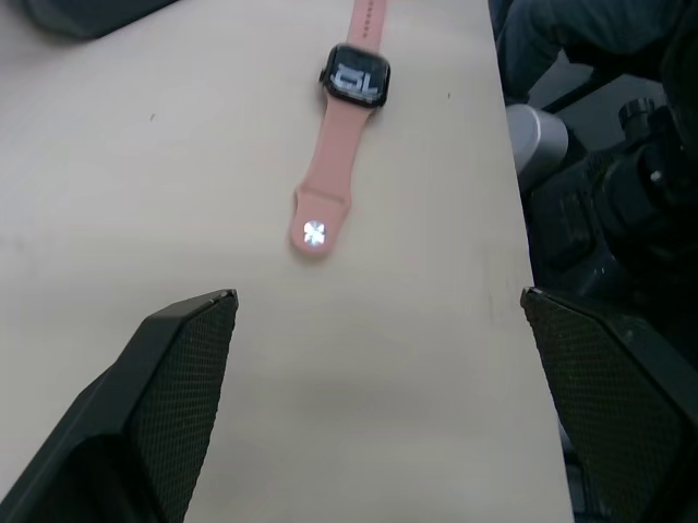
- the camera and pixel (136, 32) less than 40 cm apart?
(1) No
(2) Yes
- (2) Yes
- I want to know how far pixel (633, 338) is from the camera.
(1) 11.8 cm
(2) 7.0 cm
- (2) 7.0 cm
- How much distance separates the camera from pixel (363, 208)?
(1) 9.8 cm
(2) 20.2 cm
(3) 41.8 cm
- (2) 20.2 cm
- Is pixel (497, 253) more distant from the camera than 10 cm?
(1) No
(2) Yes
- (2) Yes
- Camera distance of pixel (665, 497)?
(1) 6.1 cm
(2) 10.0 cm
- (1) 6.1 cm
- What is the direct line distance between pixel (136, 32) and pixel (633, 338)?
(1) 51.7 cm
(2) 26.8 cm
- (2) 26.8 cm
